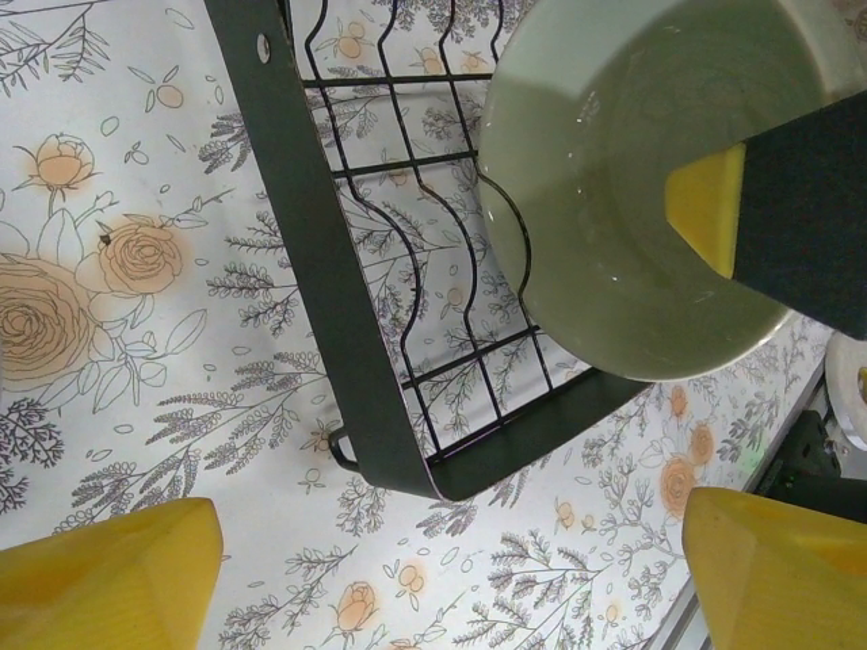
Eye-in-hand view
<question>If I jog the gripper right, will it be heading away from the bowl at x=612, y=94? Yes or no?</question>
<answer>no</answer>
<question>To bring the bowl at x=612, y=94 to the dish rack at x=398, y=447, is the motion to the right or to the left in the image?</question>
<answer>left</answer>
<question>To widen the gap from the bowl at x=612, y=94, which vertical direction should the gripper move in the picture?</question>
<answer>down</answer>
<question>Considering only the vertical axis of the image, is the bowl at x=612, y=94 down or up from the dish rack at x=398, y=447?</question>
<answer>up</answer>
